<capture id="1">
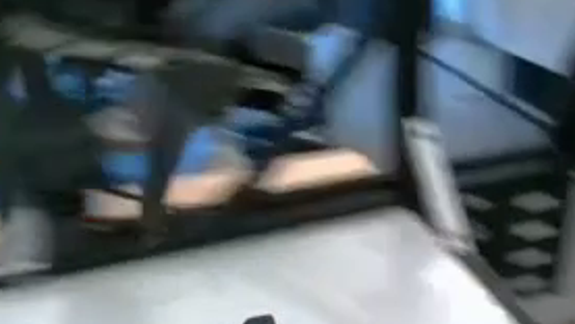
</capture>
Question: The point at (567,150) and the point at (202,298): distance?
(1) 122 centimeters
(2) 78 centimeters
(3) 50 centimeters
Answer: (3) 50 centimeters

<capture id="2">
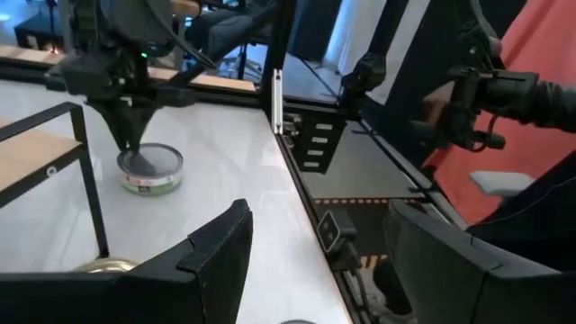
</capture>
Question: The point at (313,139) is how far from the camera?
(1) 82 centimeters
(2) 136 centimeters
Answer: (1) 82 centimeters

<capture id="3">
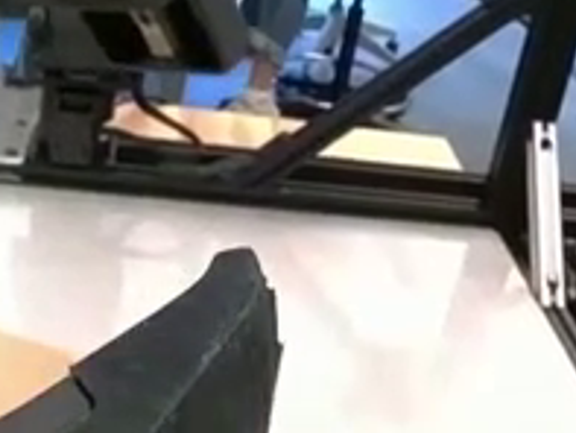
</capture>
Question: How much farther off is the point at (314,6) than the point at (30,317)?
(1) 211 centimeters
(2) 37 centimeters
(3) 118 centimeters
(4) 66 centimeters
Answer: (1) 211 centimeters

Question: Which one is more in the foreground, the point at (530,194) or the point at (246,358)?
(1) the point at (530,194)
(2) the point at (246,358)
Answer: (2) the point at (246,358)

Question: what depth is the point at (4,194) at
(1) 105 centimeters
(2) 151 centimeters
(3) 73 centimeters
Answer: (3) 73 centimeters

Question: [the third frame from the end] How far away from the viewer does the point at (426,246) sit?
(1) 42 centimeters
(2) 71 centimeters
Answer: (2) 71 centimeters

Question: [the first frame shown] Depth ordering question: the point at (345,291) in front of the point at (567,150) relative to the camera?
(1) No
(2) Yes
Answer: (2) Yes

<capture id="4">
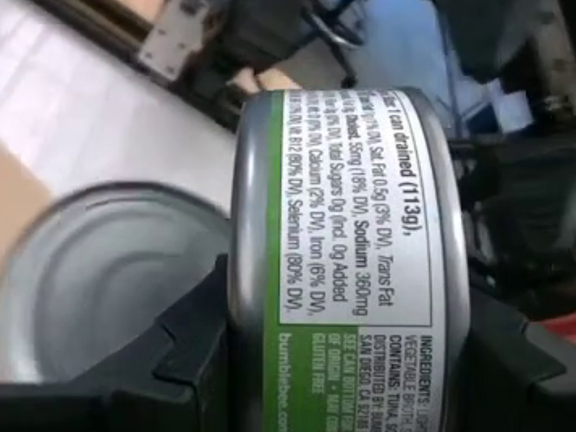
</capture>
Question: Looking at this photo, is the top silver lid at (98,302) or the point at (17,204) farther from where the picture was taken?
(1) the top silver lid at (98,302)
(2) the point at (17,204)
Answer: (2) the point at (17,204)

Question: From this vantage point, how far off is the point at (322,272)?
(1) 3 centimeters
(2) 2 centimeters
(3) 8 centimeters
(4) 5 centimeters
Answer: (3) 8 centimeters

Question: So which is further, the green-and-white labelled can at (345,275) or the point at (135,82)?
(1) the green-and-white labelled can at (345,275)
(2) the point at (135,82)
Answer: (2) the point at (135,82)

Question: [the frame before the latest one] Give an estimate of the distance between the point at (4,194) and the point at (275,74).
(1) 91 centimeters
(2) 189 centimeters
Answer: (2) 189 centimeters

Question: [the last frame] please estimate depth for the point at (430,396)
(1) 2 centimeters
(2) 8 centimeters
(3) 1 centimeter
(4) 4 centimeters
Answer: (2) 8 centimeters

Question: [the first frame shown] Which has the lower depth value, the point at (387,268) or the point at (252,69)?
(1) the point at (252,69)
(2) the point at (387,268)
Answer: (1) the point at (252,69)

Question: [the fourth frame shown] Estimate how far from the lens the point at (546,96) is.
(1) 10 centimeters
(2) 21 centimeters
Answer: (2) 21 centimeters

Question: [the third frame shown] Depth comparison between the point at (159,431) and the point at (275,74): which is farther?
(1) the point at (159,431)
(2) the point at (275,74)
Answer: (2) the point at (275,74)

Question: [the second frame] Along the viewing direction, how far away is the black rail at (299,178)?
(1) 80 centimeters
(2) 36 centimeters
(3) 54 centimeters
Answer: (3) 54 centimeters

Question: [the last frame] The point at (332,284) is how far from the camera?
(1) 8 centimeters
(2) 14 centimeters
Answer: (1) 8 centimeters

